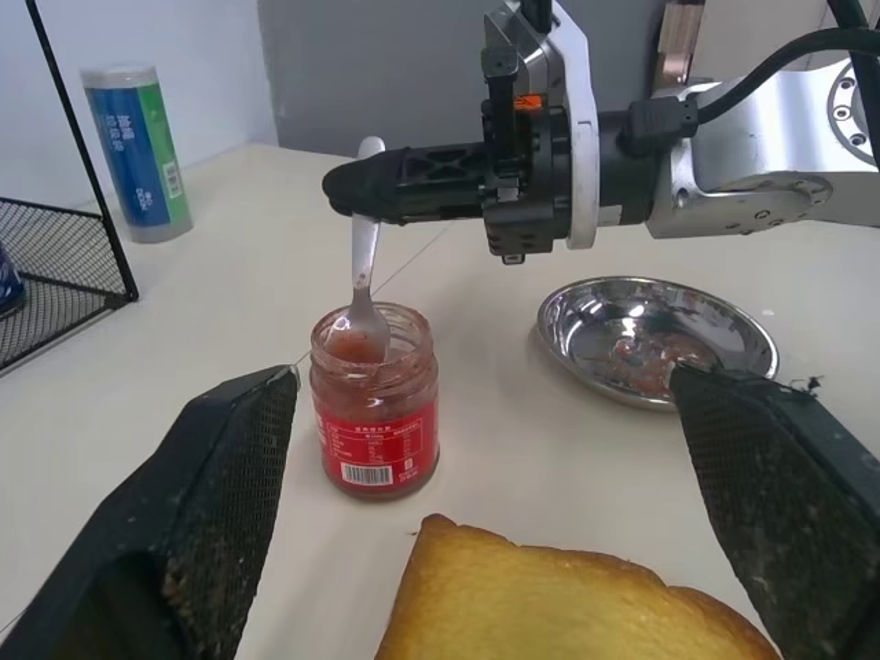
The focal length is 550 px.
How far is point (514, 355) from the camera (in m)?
0.348
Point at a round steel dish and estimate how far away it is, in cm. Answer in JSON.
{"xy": [657, 338], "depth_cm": 35.6}
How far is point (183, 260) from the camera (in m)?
0.467
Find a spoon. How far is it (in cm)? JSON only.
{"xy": [363, 270], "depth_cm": 23.1}
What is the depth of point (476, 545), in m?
0.212
